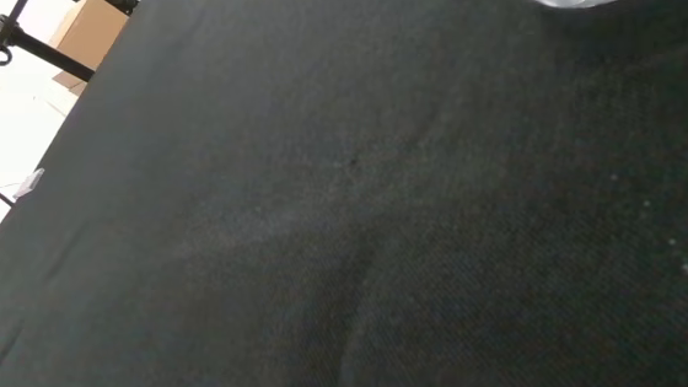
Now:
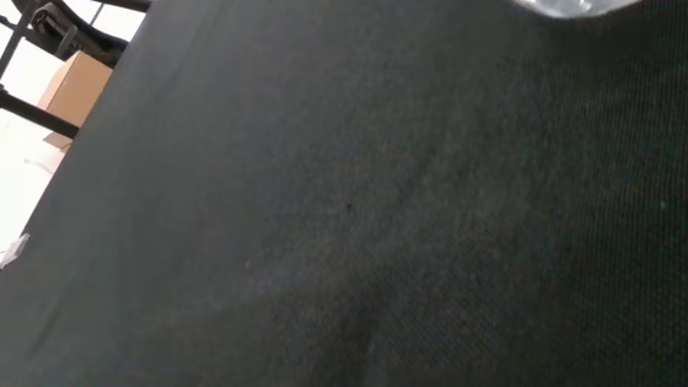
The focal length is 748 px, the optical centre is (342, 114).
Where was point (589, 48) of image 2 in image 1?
[571, 39]
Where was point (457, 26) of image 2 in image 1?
[461, 7]
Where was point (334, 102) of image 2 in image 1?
[345, 67]
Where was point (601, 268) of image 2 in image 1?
[560, 225]
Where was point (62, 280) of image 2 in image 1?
[78, 214]
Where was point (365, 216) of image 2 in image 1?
[367, 172]
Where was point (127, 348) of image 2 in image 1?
[143, 276]
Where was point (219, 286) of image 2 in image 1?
[231, 226]
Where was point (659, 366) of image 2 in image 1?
[595, 303]
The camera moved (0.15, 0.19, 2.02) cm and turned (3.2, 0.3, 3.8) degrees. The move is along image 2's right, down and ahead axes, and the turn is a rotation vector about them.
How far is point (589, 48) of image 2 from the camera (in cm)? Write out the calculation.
In image 1: (571, 39)
Lens distortion: small
Corrected for the turn = (571, 39) rotated by (-3.2, -0.3, -3.8) degrees = (562, 66)
Disparity in x = 562 - 589 = -27 px
Pixels from centre = 562 - 342 = 220 px
Depth = (focal length * move right - pixels from centre * move ahead) / disparity = (748 * 0.15 - 220 * 2.02) / (-27) = (112.2 - 444.4) / (-27) = -332.2 / (-27) = 12.3 cm
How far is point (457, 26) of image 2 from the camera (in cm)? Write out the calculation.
In image 1: (461, 7)
Lens distortion: small
Corrected for the turn = (461, 7) rotated by (-3.2, -0.3, -3.8) degrees = (450, 42)
Disparity in y = 42 - 26 = 16 px
Pixels from centre = 42 - 114 = -72 px
Depth = (focal length * move down - pixels from centre * move ahead) / disparity = (748 * 0.19 - (-72) * 2.02) / 16 = (142.12 - (-145.44)) / 16 = 287.56 / 16 = 18.0 cm
